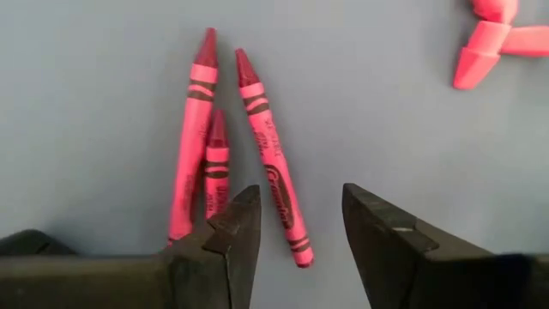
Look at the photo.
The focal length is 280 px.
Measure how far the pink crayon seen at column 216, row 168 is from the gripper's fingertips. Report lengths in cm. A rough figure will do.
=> about 3 cm
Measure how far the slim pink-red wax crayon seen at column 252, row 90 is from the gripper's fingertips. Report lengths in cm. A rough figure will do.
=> about 5 cm
